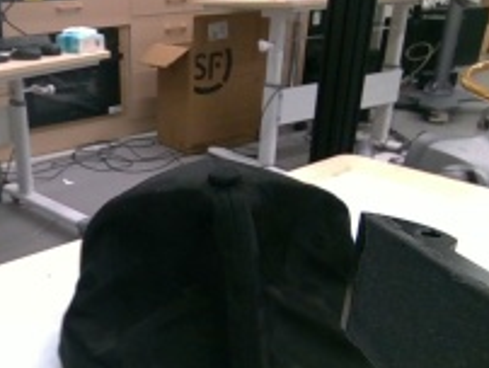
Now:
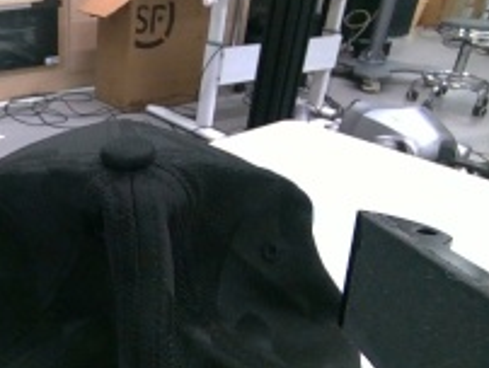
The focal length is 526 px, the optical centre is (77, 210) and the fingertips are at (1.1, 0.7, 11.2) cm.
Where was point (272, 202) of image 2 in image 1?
[318, 206]
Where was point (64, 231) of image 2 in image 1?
[182, 228]
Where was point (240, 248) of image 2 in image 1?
[298, 237]
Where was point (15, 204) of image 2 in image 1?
[151, 213]
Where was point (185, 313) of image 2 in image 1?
[264, 277]
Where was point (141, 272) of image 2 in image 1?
[237, 246]
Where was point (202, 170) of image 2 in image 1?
[270, 186]
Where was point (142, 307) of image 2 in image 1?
[240, 268]
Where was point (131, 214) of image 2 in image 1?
[230, 211]
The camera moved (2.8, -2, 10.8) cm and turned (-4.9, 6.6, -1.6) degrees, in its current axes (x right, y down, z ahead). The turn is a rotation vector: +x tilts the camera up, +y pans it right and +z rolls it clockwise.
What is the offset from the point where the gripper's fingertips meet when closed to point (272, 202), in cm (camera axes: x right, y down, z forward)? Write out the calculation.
In image 1: (318, 206)
Lens distortion: small
Without the rotation = (318, 206) rotated by (4.9, -6.6, 1.6) degrees = (249, 168)
Disparity in y = 168 - 202 = -34 px
Pixels from centre = 168 - 210 = -42 px
Depth = (focal length * move down - pixels from centre * move ahead) / disparity = (526 * (-2) - (-42) * 10.8) / (-34) = (-1052 - (-453.6)) / (-34) = -598.4 / (-34) = 17.6 cm
Right of the camera = (x - centre x) * depth / focal length = (272 - 77) * 17.6 / 526 = 6.5 cm
Down from the camera = (y - centre y) * depth / focal length = (202 - 210) * 17.6 / 526 = -0.3 cm
From the fingertips = (right, down, depth) - fingertips = (6.5, -0.3, 17.6) - (1.1, 0.7, 11.2) = (5.4, -1.0, 6.4) cm
Between the fingers? no
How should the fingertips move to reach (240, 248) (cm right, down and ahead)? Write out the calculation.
In image 1: (298, 237)
Lens distortion: small
Without the rotation = (298, 237) rotated by (4.9, -6.6, 1.6) degrees = (229, 197)
Disparity in y = 197 - 248 = -51 px
Pixels from centre = 197 - 210 = -13 px
Depth = (focal length * move down - pixels from centre * move ahead) / disparity = (526 * (-2) - (-13) * 10.8) / (-51) = (-1052 - (-140.4)) / (-51) = -911.6 / (-51) = 17.9 cm
Right of the camera = (x - centre x) * depth / focal length = (240 - 77) * 17.9 / 526 = 5.5 cm
Down from the camera = (y - centre y) * depth / focal length = (248 - 210) * 17.9 / 526 = 1.3 cm
From the fingertips = (right, down, depth) - fingertips = (5.5, 1.3, 17.9) - (1.1, 0.7, 11.2) = (4.4, 0.6, 6.7) cm
Between the fingers? no
